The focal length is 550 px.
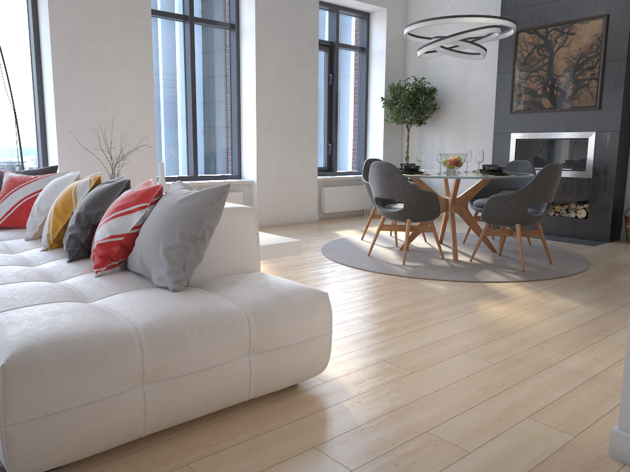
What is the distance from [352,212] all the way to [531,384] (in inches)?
231

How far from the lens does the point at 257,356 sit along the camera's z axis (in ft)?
6.73

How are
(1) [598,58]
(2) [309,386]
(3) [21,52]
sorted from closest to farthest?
(2) [309,386], (3) [21,52], (1) [598,58]

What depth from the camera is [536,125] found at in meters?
6.49

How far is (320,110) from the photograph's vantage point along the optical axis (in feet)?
25.9

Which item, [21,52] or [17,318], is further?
[21,52]

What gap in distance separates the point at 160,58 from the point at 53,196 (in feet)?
11.3

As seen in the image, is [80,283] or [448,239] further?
[448,239]

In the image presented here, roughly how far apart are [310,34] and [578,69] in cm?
322

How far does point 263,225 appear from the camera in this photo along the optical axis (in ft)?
22.6

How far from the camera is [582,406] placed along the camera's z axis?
214 cm

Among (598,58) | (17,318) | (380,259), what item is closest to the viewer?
(17,318)

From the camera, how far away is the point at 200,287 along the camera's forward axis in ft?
7.51

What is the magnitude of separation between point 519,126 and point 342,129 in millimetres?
2623

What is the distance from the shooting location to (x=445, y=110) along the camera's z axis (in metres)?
7.81

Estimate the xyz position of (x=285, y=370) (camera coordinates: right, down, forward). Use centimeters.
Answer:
(-12, 53, 214)

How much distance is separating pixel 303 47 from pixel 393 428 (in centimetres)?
591

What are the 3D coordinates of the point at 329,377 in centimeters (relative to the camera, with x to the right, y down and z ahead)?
(6, 62, 240)

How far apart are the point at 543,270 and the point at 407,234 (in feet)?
3.78

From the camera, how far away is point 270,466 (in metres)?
1.73

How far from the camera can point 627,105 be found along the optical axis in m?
5.86

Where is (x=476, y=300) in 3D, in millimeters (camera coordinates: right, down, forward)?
(1077, 433, 3637)

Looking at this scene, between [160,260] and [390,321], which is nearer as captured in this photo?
[160,260]
